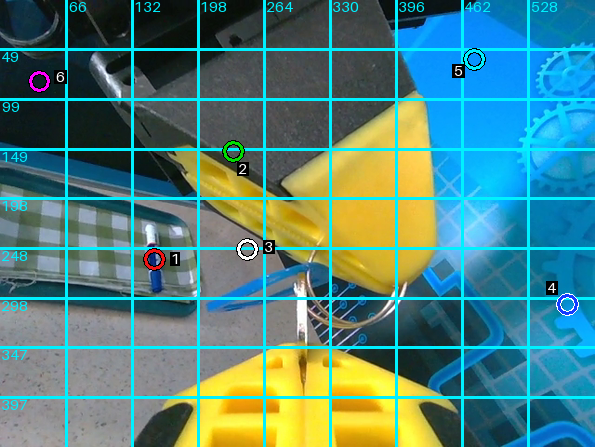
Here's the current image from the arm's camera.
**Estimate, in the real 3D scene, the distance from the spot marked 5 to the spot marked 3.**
542 mm.

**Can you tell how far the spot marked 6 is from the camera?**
543 mm.

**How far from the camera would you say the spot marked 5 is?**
591 mm.

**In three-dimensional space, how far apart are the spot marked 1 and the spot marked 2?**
542 mm.

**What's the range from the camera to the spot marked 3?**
770 mm.

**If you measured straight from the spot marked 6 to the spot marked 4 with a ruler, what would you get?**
802 mm.

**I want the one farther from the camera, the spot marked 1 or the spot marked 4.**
The spot marked 1.

